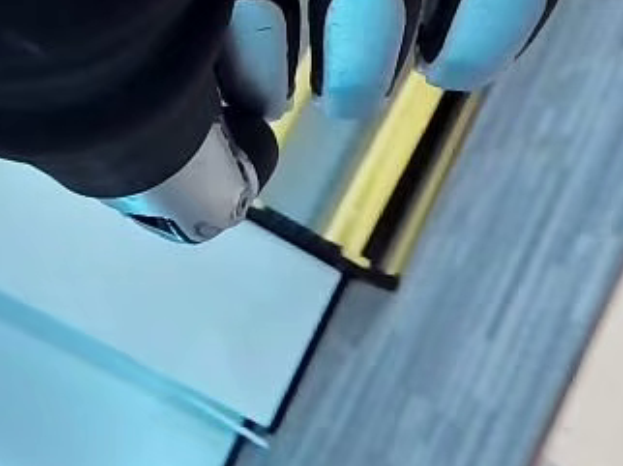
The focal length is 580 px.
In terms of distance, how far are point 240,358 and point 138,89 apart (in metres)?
2.168

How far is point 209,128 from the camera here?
9.2cm

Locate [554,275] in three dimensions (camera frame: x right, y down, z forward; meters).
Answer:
(0.466, 0.078, 1.205)

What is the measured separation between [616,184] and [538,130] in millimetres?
396

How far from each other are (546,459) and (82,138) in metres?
0.229

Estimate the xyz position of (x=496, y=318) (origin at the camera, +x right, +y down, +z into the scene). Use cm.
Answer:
(38.7, 17.6, 131.5)

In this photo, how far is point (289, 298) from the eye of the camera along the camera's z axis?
7.203ft

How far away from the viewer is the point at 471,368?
131.3cm

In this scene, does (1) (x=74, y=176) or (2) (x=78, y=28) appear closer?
(2) (x=78, y=28)

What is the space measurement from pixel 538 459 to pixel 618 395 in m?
0.042

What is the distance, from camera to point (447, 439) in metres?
1.269

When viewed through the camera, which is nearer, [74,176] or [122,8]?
[122,8]

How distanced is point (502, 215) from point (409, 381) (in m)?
0.470

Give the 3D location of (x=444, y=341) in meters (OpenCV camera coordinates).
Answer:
(0.310, 0.253, 1.469)

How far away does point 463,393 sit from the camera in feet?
4.241

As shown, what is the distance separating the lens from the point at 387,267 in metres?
1.880

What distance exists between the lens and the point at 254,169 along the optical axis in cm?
12.0

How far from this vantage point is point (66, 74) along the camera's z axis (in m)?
0.057

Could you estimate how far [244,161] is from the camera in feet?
0.377
